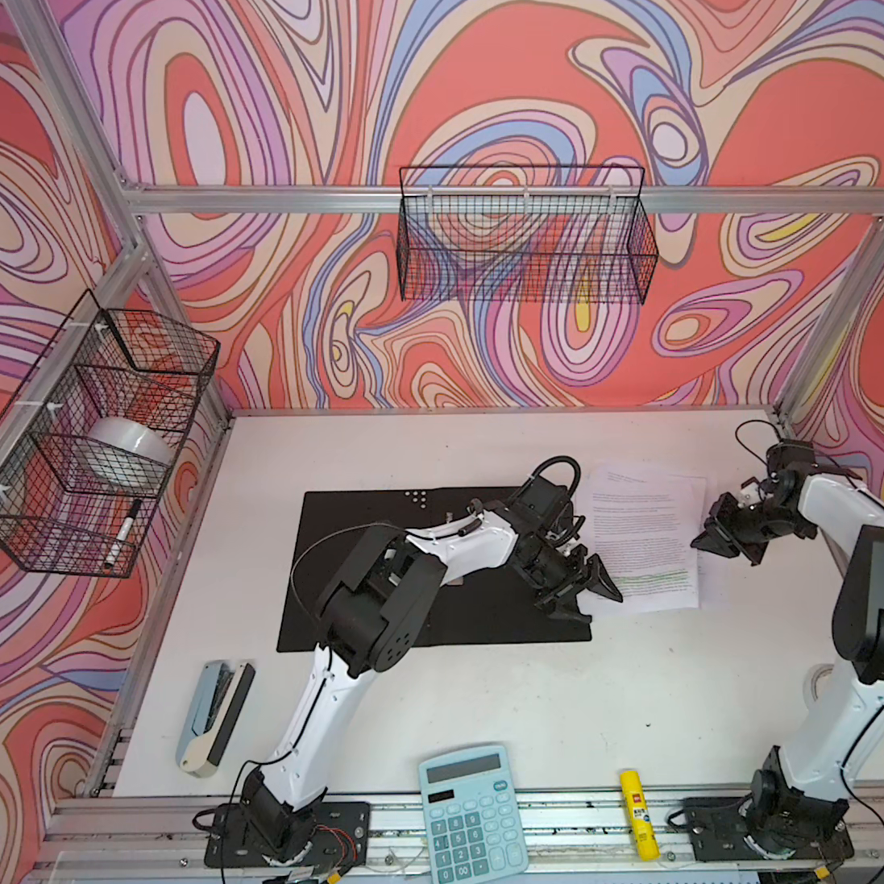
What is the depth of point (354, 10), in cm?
76.9
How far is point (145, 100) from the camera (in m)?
0.825
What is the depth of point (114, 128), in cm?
84.9
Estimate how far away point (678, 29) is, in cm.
79.4
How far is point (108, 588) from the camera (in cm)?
89.6
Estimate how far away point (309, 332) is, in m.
1.133
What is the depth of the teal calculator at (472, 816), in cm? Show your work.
Opposite edges: (425, 825), (519, 808)
Physical size ≈ 11.9 cm
Size in pixels = √((519 − 425)² + (825 − 808)²) = 96 px
Focal length ≈ 590 px
Distance = focal length × physical size ÷ size in pixels = 590 × 11.9 ÷ 96 = 73.1 cm
